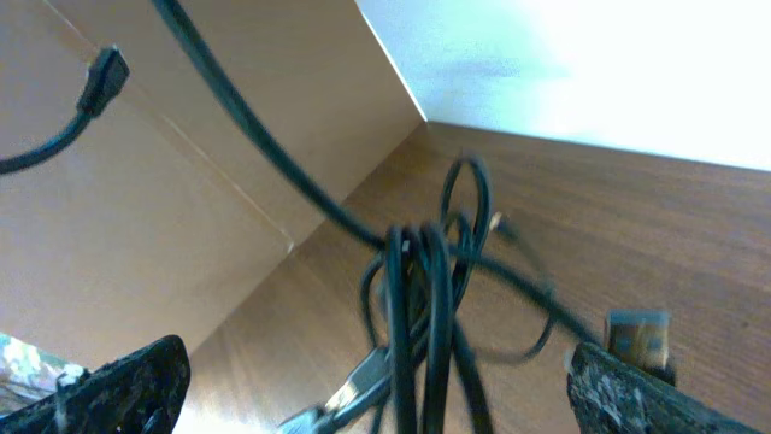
From the current fingertip position, the plug near [109, 70] is reached by moving 13cm to the left, 6cm up and 12cm forward.
